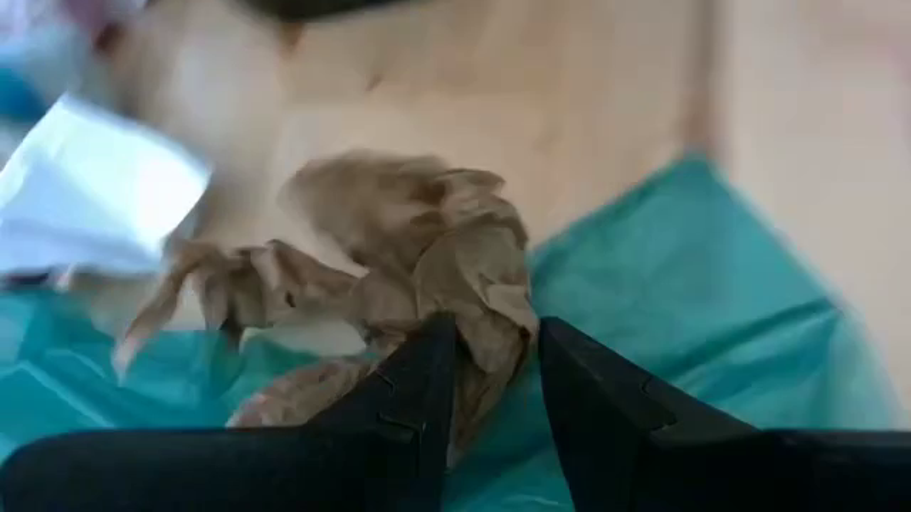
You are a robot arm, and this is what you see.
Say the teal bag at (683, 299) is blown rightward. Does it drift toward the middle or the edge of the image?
the edge

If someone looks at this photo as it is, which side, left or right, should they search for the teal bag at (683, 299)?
right

